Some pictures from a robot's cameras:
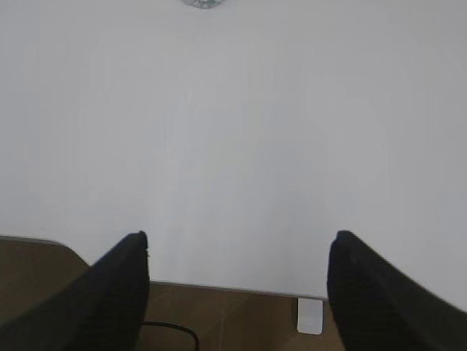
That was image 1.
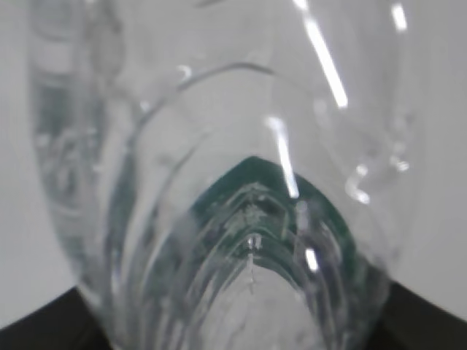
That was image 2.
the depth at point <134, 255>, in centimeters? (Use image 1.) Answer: 10.5 cm
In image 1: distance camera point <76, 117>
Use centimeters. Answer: 37.0 cm
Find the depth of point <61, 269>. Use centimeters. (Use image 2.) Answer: 37.3 cm
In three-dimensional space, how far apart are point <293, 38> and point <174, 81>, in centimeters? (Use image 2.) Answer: 12.6 cm
